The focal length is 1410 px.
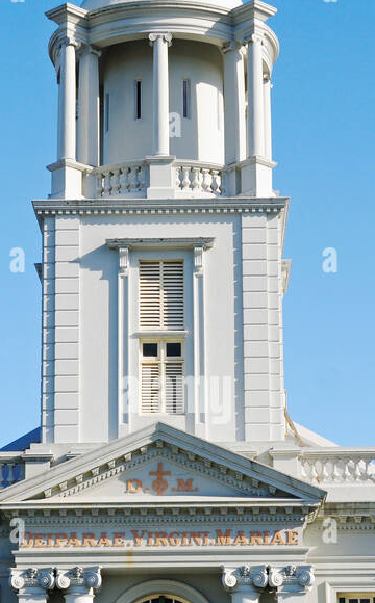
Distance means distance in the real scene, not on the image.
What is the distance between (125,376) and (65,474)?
159 inches

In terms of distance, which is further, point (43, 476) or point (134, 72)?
point (134, 72)

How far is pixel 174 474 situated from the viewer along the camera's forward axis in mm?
29951

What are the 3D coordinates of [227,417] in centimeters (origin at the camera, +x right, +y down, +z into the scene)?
(93, 270, 3278)

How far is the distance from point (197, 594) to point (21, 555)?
3.98 m

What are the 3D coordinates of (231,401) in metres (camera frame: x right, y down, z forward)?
(1.03, 2.34, 32.94)

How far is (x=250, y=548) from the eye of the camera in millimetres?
29511

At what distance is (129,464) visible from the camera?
1177 inches

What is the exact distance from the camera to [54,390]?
32.9 meters

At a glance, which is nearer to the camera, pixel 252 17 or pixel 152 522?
pixel 152 522

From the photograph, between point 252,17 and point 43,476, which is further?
point 252,17

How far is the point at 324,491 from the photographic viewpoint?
29476 millimetres

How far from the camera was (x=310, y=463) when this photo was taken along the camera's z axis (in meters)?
32.1

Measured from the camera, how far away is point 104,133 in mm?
36477

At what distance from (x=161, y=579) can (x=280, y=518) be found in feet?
10.0

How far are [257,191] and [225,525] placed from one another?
8768 millimetres

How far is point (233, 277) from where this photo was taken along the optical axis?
33900 mm

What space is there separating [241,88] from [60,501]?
11.6 metres

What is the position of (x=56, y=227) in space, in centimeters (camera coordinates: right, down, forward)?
(-314, -177, 3421)

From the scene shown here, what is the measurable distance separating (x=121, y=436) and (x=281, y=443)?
3.67 metres

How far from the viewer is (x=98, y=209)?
34131 mm
